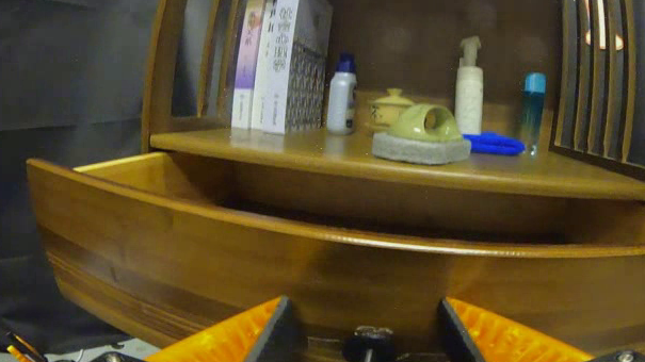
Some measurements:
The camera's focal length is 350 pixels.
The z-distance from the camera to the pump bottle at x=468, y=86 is 48.2 cm.
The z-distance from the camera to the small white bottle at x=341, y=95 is 48.6 cm.
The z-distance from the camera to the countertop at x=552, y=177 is 26.7 cm.
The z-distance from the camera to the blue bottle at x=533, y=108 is 45.1 cm.
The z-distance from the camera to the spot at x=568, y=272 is 11.5 cm.
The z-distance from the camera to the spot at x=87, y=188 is 17.1 cm.
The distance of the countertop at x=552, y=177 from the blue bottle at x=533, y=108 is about 24.9 cm.
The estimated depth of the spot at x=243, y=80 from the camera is 47.1 cm.
